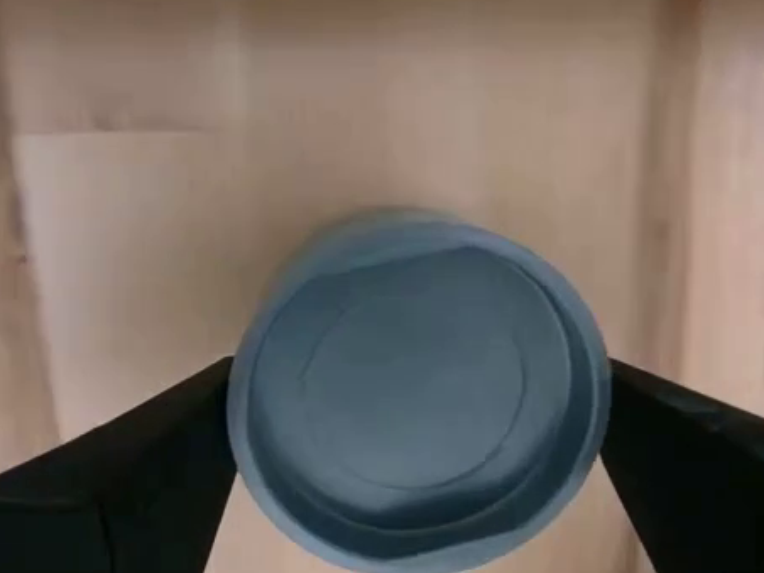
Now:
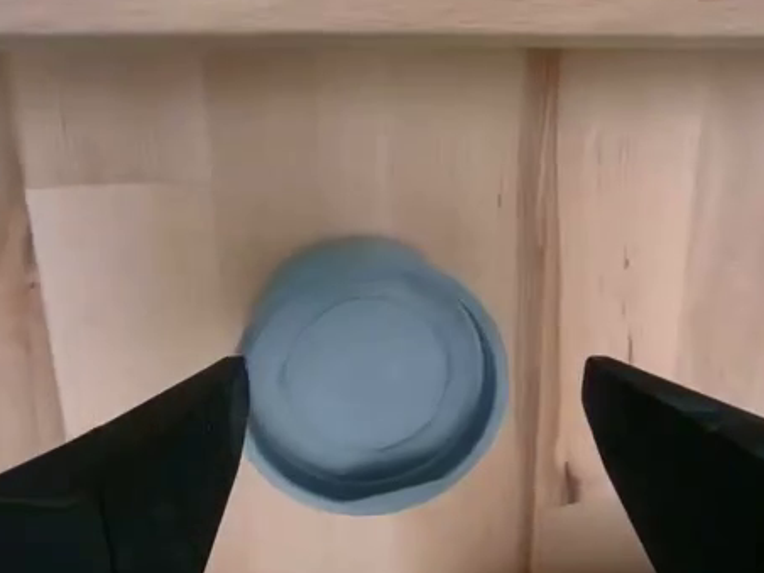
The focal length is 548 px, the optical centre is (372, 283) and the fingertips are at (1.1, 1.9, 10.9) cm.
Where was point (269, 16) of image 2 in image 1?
out of view
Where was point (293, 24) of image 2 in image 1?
out of view
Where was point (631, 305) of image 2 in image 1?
out of view
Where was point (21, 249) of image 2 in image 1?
[8, 211]
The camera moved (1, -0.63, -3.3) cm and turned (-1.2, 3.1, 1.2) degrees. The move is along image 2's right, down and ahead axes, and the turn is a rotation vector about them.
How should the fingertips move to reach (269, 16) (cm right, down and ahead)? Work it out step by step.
In image 1: out of view, so can't triangulate
Depth by eye: about 9.3 cm
Right of the camera = (x - centre x) * depth / focal length = (269 - 372) * 9.3 / 548 = -1.7 cm
Down from the camera = (y - centre y) * depth / focal length = (16 - 283) * 9.3 / 548 = -4.5 cm
Offset = (right, down, depth) - fingertips = (-1.7, -4.5, 9.3) - (1.1, 1.9, 10.9) = (-2.8, -6.4, -1.6) cm
Would the fingertips close on that exact spot? no
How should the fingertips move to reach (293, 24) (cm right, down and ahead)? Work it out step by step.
In image 1: out of view, so can't triangulate
Depth by eye: about 9.4 cm
Right of the camera = (x - centre x) * depth / focal length = (293 - 372) * 9.4 / 548 = -1.4 cm
Down from the camera = (y - centre y) * depth / focal length = (24 - 283) * 9.4 / 548 = -4.4 cm
Offset = (right, down, depth) - fingertips = (-1.4, -4.4, 9.4) - (1.1, 1.9, 10.9) = (-2.5, -6.3, -1.5) cm
Would the fingertips close on that exact spot? no
